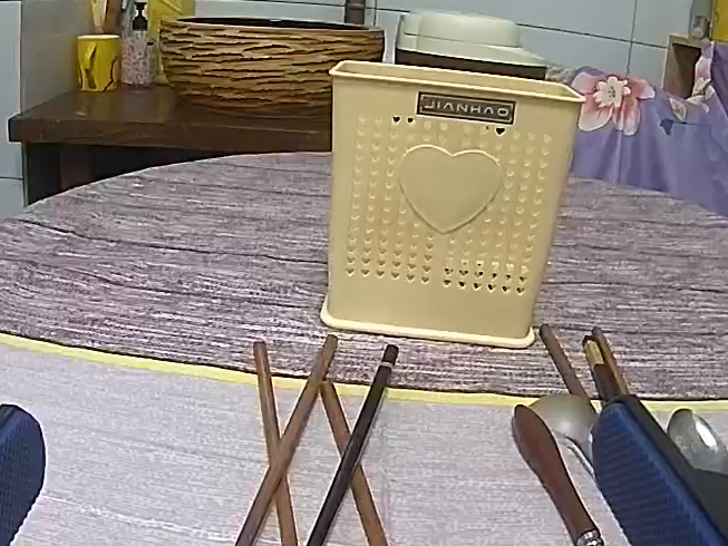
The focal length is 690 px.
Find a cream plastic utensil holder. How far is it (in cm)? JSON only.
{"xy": [449, 169], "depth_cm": 37.2}
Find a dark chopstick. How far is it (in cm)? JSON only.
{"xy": [381, 380], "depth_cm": 33.8}
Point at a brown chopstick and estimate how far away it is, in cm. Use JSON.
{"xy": [263, 370], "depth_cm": 35.9}
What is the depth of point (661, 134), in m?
0.964
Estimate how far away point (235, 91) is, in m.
1.027
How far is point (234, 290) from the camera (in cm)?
45.6
